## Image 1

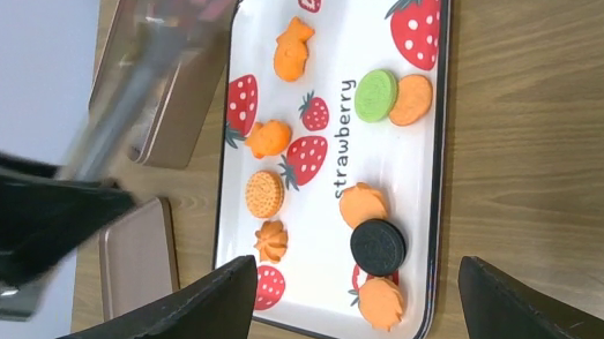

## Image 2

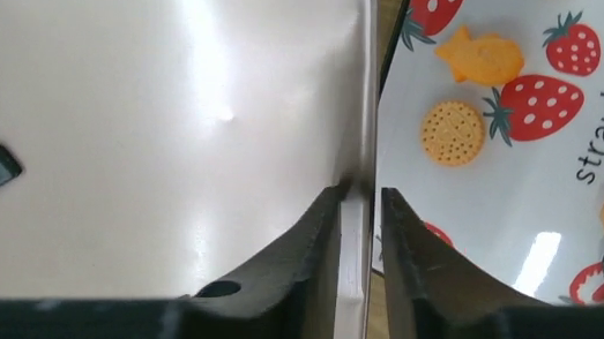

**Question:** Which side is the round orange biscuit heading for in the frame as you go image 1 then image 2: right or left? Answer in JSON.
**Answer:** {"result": "right"}

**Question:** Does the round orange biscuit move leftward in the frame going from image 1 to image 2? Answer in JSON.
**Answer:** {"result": "no"}

